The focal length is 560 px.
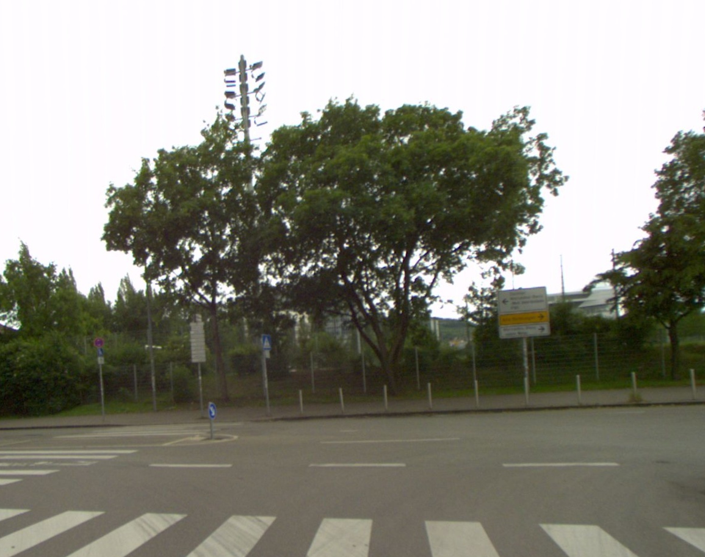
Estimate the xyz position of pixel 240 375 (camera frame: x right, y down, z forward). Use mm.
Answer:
(-6564, 5528, 31042)

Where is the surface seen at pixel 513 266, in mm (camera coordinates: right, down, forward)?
(7898, -347, 31614)

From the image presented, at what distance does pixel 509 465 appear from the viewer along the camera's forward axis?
9.52 metres

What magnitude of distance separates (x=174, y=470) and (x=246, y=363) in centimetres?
2145

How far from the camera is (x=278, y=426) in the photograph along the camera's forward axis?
18.0m

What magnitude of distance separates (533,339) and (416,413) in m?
11.7

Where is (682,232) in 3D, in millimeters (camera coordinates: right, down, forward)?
(12065, -1461, 24737)

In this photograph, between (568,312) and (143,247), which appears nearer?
(143,247)

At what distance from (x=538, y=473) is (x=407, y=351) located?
20.6 meters

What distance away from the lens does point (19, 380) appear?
28.8 meters

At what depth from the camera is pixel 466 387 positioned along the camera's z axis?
27050 millimetres

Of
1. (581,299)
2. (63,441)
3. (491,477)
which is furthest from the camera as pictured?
(581,299)

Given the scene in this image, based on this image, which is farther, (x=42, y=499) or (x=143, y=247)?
(x=143, y=247)

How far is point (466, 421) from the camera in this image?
17.2 m

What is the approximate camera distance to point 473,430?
15.0 meters

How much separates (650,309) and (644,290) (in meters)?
1.09

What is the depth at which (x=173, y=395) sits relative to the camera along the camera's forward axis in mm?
28904

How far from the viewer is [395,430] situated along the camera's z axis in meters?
15.4

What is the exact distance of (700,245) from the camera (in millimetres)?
24355

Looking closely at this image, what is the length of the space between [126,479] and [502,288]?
938 inches

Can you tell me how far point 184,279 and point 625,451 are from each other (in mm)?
22096

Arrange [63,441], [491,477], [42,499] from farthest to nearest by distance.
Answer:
[63,441] > [491,477] > [42,499]
